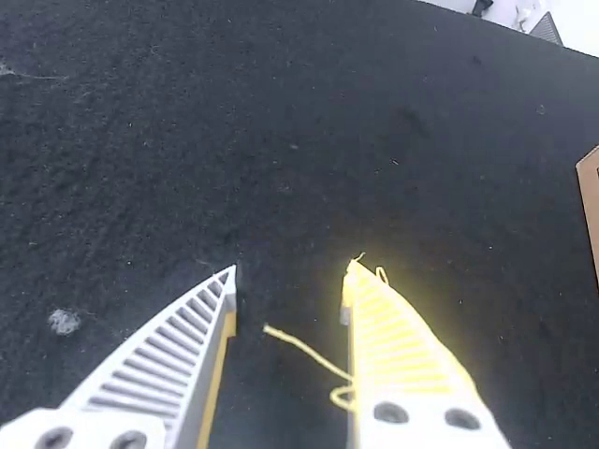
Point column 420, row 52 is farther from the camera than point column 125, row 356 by 24 centimetres.
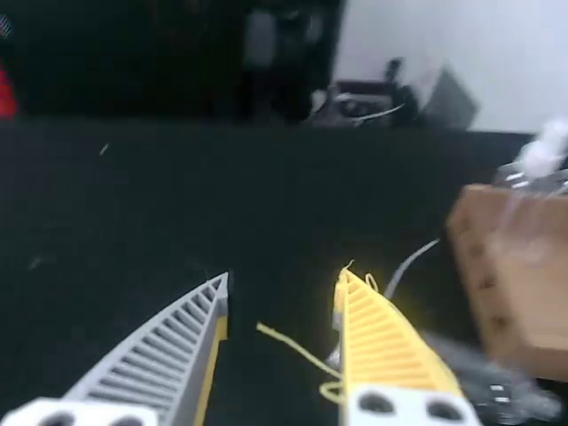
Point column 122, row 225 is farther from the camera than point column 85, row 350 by 8 centimetres.
